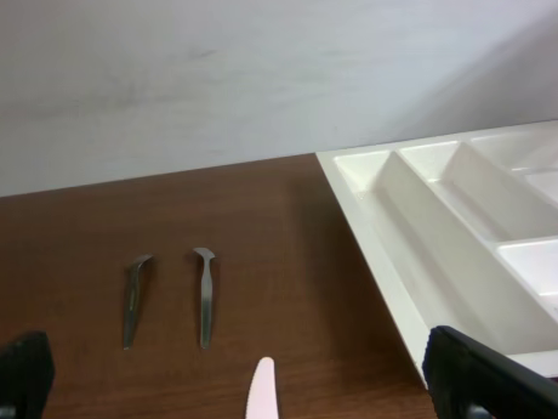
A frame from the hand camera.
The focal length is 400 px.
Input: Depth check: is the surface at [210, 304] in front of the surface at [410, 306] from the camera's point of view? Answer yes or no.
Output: No
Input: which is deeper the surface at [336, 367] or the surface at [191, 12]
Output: surface at [191, 12]
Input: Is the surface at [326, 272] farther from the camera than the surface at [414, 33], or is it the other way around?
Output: surface at [414, 33]
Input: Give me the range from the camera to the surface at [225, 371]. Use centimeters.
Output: 29.0
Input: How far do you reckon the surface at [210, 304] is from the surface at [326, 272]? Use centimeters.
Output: 11.3
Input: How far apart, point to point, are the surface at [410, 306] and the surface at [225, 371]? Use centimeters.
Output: 14.0
